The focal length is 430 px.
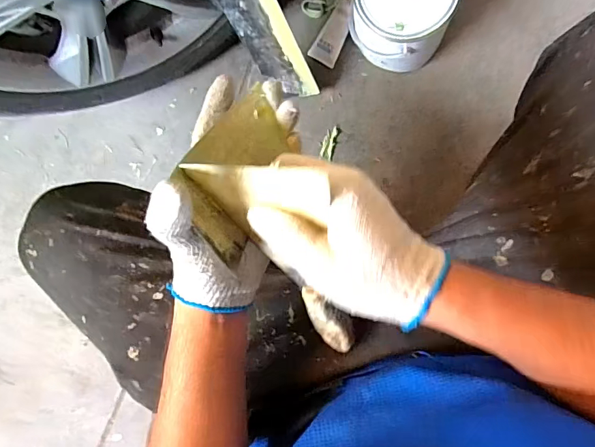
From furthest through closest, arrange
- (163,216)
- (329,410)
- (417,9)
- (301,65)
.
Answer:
1. (301,65)
2. (417,9)
3. (329,410)
4. (163,216)

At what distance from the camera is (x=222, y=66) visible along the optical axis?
2.693 feet

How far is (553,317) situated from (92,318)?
0.392m

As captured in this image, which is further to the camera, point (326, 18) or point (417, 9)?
point (326, 18)

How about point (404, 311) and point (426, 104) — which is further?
point (426, 104)

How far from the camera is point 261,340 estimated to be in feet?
1.347

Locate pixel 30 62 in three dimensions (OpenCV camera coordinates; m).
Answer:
(-0.388, -0.235, 0.656)

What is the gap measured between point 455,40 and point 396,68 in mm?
128

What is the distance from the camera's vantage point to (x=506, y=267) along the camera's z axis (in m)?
0.362

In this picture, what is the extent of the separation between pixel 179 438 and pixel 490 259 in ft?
0.944

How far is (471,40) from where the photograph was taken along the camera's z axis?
0.755 metres

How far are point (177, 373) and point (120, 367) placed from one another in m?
0.128

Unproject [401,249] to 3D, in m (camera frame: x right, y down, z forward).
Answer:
(0.062, 0.015, 0.255)

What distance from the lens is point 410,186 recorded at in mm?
761

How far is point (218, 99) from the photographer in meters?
0.334

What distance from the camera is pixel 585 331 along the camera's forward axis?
0.254 metres

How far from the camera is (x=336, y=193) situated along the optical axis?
0.817 feet

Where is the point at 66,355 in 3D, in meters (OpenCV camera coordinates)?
(-0.458, 0.264, 0.884)

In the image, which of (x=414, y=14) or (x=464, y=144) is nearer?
(x=414, y=14)

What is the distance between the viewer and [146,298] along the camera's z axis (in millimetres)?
422

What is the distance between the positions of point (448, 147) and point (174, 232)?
23.82 inches

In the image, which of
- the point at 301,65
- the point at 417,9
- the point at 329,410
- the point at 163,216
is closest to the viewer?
the point at 163,216

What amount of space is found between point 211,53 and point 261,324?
0.562 metres
